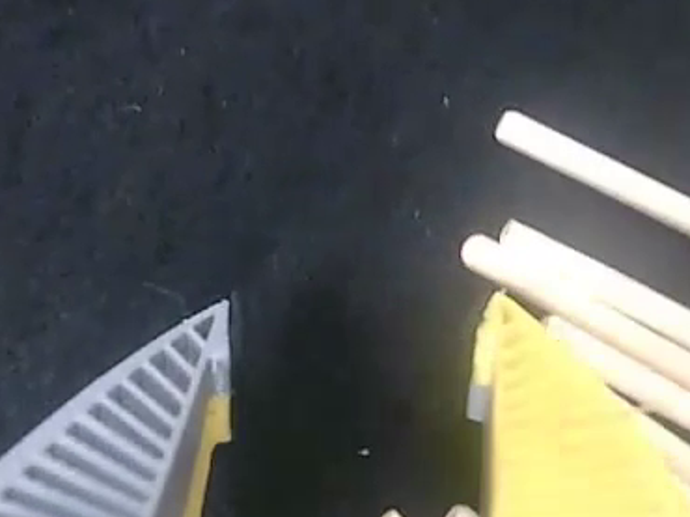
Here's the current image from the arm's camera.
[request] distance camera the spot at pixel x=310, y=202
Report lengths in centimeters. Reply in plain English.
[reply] The range from the camera to the spot at pixel x=310, y=202 is 14.6 cm.
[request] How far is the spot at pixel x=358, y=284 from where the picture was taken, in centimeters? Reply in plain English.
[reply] The distance from the camera to the spot at pixel x=358, y=284 is 14.7 cm.
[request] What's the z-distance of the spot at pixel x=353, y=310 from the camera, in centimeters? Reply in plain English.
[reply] The distance between the lens and the spot at pixel x=353, y=310 is 14.7 cm.
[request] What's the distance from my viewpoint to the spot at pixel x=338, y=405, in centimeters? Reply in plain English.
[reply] The spot at pixel x=338, y=405 appears at a camera distance of 14.6 cm.
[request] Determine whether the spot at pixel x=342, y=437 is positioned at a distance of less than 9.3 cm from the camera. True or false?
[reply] False
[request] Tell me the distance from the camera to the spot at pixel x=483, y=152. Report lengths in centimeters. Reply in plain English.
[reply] The spot at pixel x=483, y=152 has a depth from the camera of 15.0 cm.
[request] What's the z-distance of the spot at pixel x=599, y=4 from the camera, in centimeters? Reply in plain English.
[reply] Looking through the camera, the spot at pixel x=599, y=4 is about 15.2 cm away.
